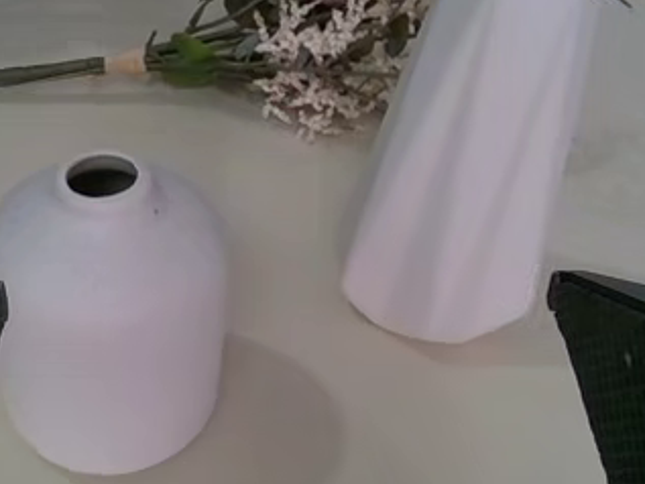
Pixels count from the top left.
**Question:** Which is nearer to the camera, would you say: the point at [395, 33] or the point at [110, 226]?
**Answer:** the point at [110, 226]

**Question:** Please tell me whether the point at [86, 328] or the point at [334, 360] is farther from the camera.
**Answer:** the point at [334, 360]

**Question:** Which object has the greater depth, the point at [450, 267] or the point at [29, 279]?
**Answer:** the point at [450, 267]

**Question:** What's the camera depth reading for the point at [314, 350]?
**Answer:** roughly 301 mm

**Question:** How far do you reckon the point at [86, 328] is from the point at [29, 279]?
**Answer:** roughly 19 mm

